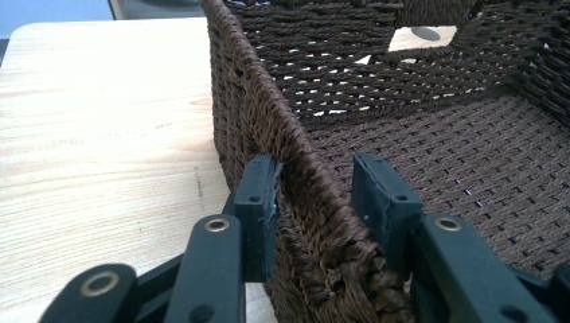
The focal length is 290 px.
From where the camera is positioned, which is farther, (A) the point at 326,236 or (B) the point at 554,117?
(B) the point at 554,117

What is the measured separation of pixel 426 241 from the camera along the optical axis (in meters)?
0.070

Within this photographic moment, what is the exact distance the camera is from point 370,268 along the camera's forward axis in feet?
0.232

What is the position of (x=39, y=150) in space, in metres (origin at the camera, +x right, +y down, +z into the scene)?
(-0.190, -0.009, 0.224)

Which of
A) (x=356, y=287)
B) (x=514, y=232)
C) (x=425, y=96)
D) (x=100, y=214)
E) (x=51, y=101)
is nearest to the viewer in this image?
(x=356, y=287)

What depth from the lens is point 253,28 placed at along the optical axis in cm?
20.1

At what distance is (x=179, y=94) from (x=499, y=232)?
0.307 meters

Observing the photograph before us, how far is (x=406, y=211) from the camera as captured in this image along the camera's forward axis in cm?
7.6

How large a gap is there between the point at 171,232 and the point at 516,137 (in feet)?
1.138

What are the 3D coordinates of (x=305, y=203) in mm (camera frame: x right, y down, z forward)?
(6, 13, 91)

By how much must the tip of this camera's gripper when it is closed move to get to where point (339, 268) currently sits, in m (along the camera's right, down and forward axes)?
(0.005, 0.021, -0.035)

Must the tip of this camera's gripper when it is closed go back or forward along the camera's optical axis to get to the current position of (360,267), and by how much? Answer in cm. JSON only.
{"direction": "back", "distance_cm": 4.2}

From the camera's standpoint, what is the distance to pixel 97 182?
21.3 centimetres

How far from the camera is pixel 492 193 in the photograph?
257 mm

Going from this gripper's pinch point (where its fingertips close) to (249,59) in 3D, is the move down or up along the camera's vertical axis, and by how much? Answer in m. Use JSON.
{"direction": "up", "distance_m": 0.053}

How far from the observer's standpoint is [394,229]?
77 millimetres

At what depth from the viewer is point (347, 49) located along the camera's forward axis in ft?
0.795

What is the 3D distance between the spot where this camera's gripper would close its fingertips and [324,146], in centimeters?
15.1

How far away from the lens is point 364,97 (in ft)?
0.923

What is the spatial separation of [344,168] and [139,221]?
0.529ft

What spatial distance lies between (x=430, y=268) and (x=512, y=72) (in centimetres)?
37.7

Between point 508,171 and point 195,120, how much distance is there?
11.79 inches

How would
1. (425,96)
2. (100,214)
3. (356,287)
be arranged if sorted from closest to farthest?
(356,287), (100,214), (425,96)

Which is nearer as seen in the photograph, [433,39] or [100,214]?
[100,214]

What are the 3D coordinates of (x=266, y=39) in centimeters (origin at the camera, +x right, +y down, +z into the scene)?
(-1.3, -8.8, 21.1)

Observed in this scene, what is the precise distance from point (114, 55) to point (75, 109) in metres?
0.093

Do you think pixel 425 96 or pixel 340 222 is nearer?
pixel 340 222
